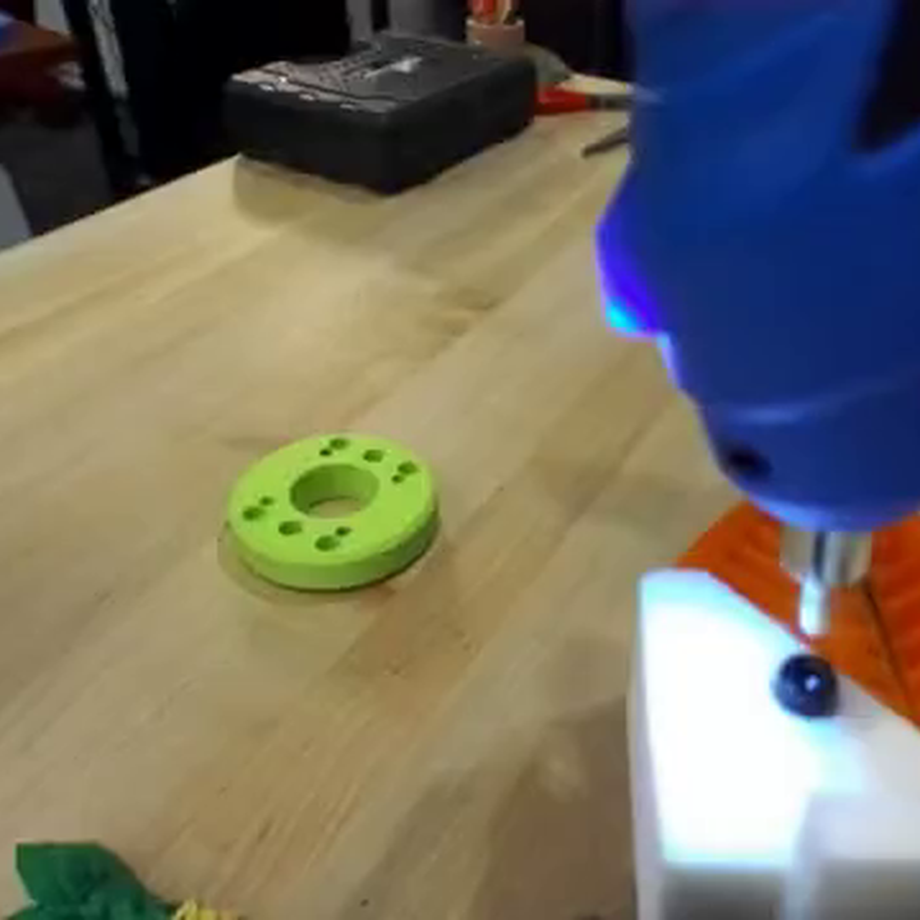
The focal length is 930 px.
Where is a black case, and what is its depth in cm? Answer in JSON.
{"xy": [382, 111], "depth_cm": 69.9}
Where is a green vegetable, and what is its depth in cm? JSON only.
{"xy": [83, 880], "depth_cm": 26.0}
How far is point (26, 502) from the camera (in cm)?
42.0
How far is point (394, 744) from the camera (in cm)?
33.0
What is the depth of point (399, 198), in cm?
72.2
